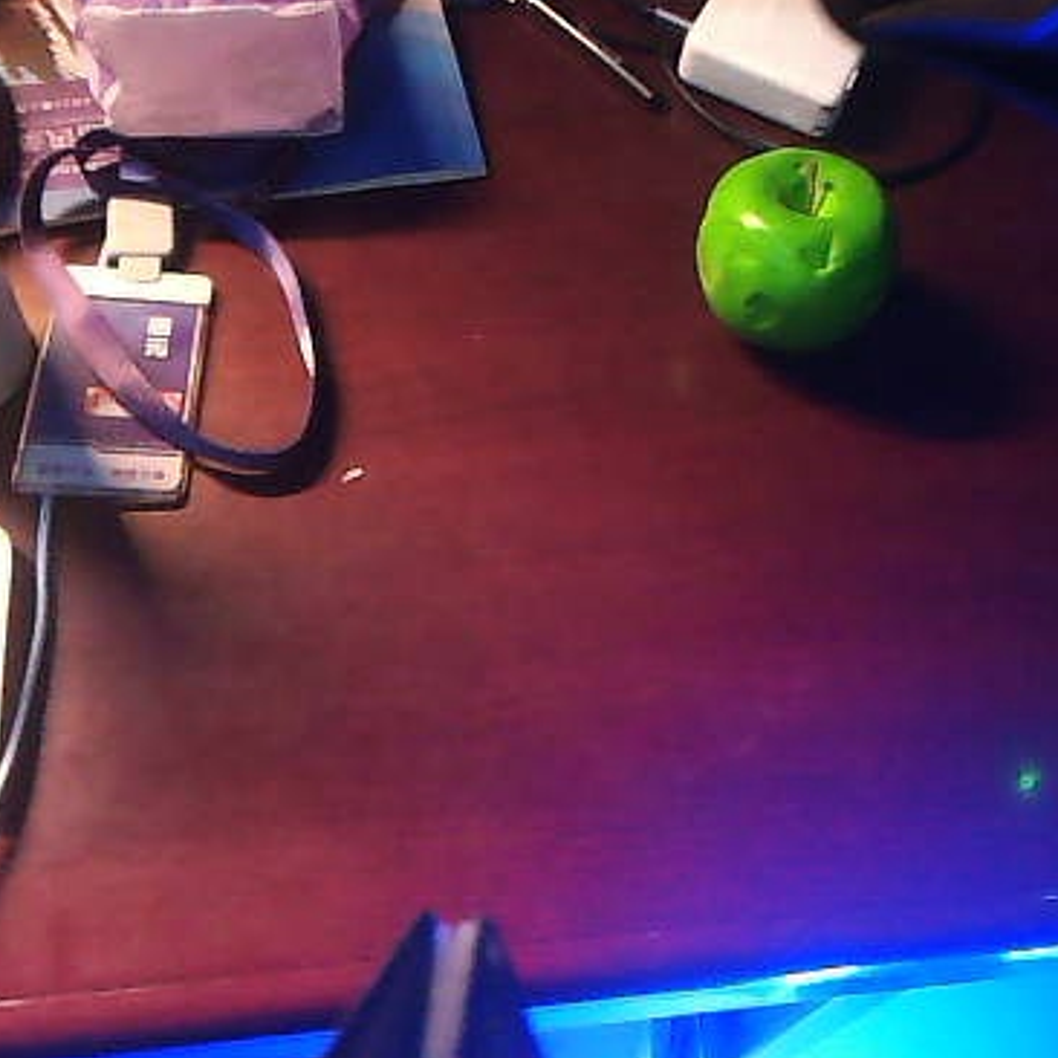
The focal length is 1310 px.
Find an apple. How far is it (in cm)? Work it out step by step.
Location: (796, 238)
Opposite edges: (796, 148), (796, 351)
Size in the image = 351 - 148 = 203 px
Physical size ≈ 8.1 cm
Distance = focal length · physical size / size in the image = 1310 · 8.1 / 203 = 52.3 cm
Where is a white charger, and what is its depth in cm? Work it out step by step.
Location: (764, 47)
Opposite edges: (706, 6), (853, 80)
Size in the image = √((853 - 706)² + (80 - 6)²) = 165 px
Physical size ≈ 7.9 cm
Distance = focal length · physical size / size in the image = 1310 · 7.9 / 165 = 62.7 cm
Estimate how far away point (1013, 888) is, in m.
0.444
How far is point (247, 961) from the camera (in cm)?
41.1
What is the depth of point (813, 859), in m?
0.444
